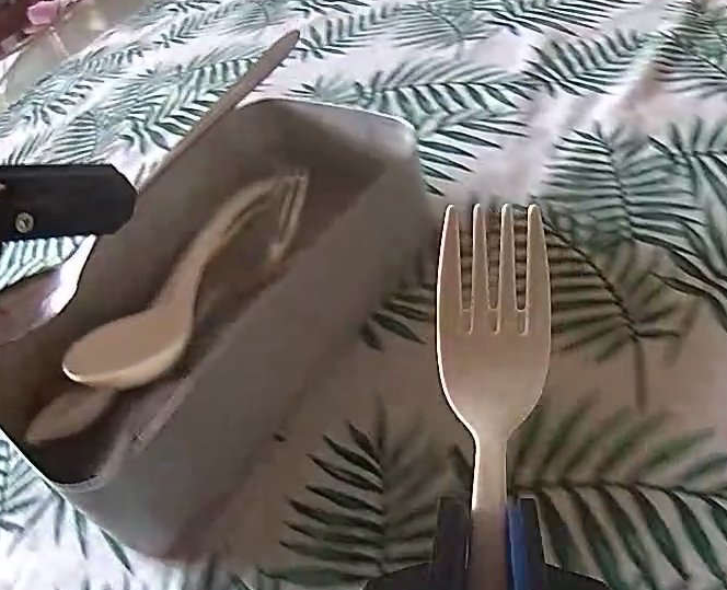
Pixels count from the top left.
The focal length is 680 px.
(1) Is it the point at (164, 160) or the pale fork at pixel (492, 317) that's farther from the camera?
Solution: The point at (164, 160)
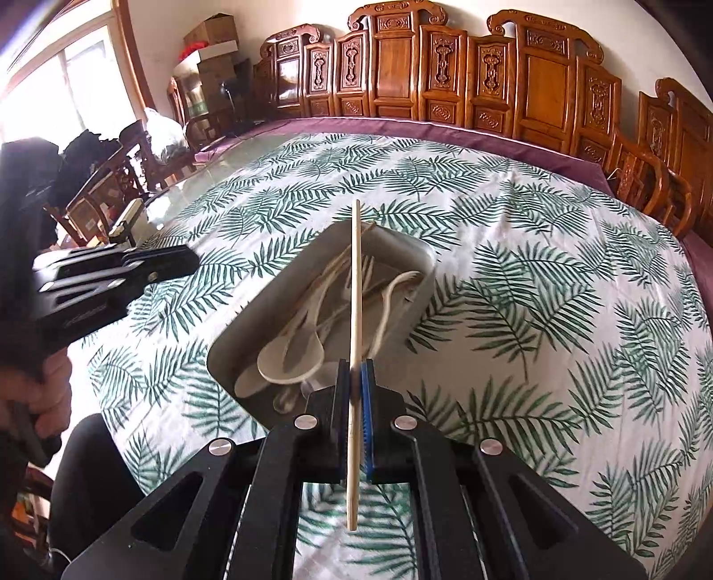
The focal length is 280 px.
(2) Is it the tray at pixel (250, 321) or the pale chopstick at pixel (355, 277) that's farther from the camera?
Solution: The tray
